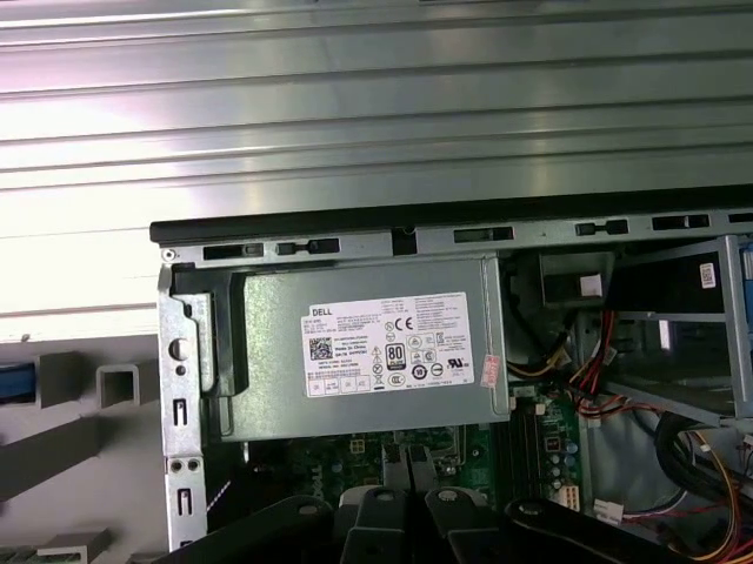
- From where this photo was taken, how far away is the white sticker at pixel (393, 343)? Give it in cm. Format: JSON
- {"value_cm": 22}
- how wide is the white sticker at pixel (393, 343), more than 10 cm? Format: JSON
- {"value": false}
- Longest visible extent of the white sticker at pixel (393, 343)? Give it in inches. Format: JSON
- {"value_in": 3}
